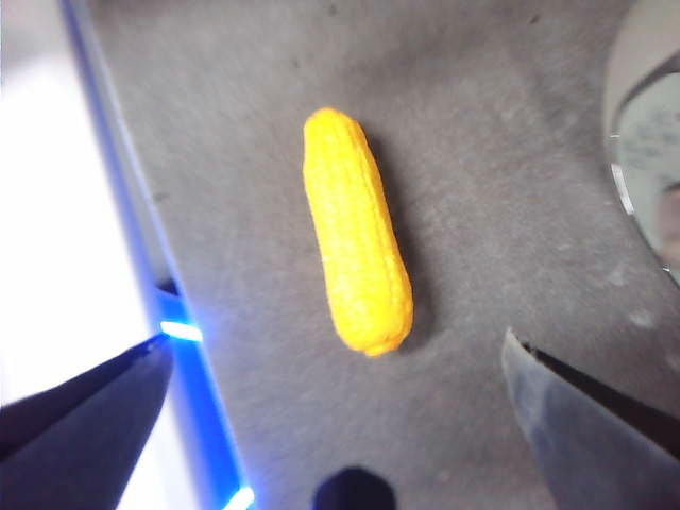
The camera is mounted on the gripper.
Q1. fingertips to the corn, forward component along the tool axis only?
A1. Approx. 102mm

